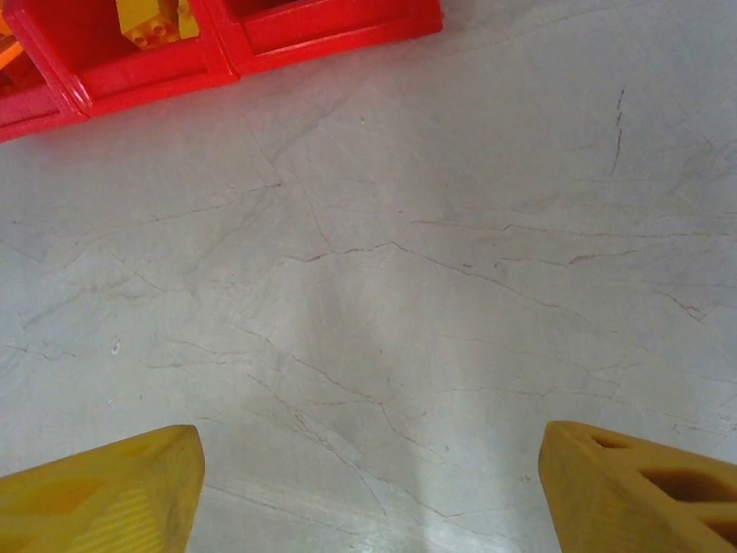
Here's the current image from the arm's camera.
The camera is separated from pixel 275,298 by 269 mm.
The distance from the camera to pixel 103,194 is 329 mm.
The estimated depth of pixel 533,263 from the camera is 223 mm.
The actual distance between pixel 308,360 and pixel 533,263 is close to 132 mm.
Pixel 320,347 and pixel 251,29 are 175 mm apart.
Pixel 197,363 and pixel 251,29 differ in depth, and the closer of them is pixel 251,29.
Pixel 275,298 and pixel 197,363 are 67 mm apart.
